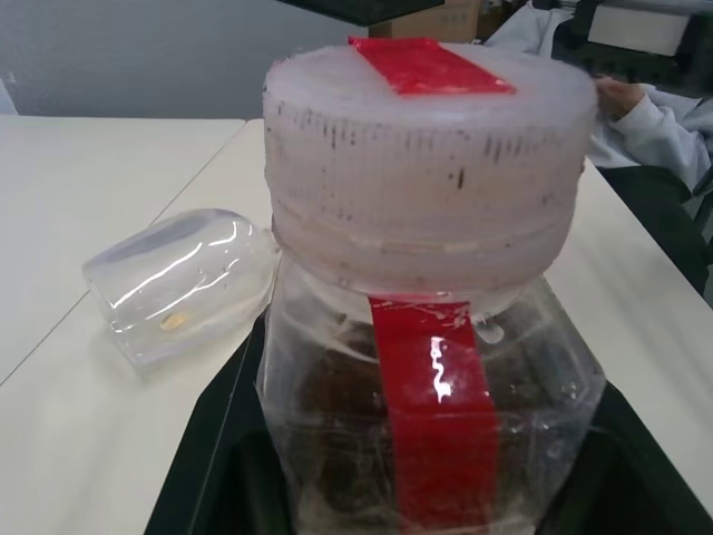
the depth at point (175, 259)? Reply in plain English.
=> Point (175, 259) has a depth from the camera of 23.1 centimetres.
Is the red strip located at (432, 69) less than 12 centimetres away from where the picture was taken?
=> yes
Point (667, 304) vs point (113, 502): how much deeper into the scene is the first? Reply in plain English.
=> Subtracting the depth of point (113, 502) from that of point (667, 304) gives 9.9 centimetres.
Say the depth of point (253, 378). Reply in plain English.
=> The estimated depth of point (253, 378) from the camera is 6.6 centimetres.
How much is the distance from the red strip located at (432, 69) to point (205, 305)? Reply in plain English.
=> Taking depth into account, the red strip located at (432, 69) and point (205, 305) are 20.2 centimetres apart.
